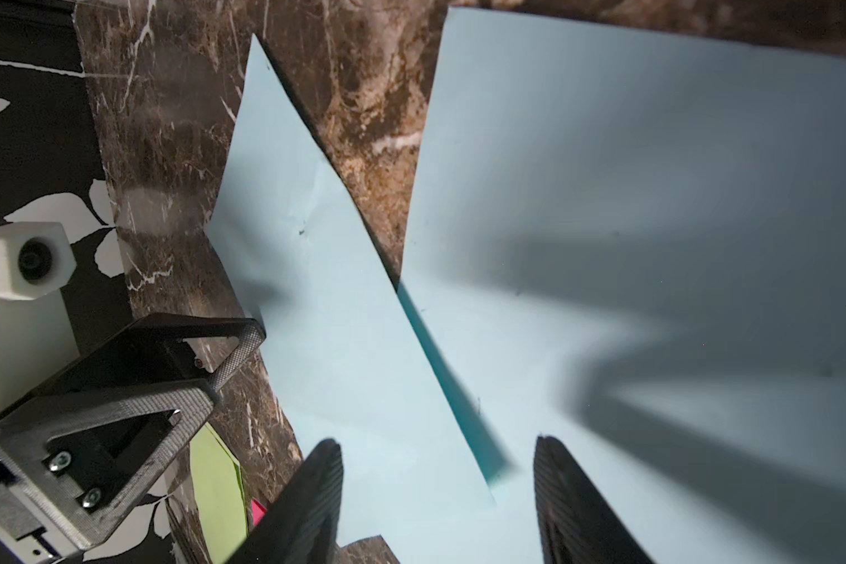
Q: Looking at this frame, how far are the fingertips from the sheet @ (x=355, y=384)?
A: 87 mm
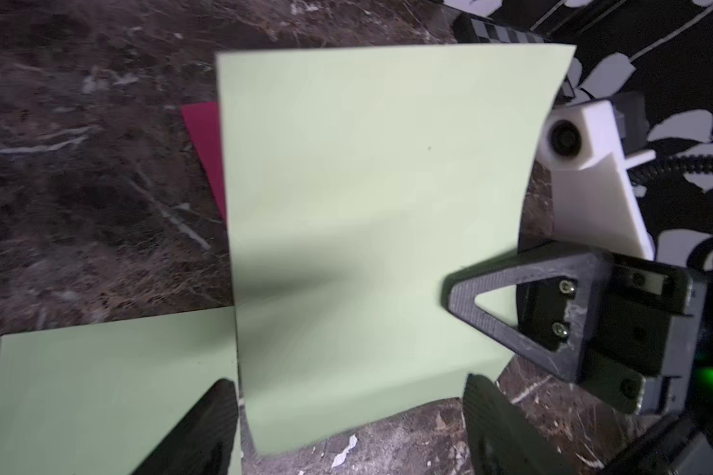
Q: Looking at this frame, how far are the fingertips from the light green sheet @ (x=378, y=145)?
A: 77 mm
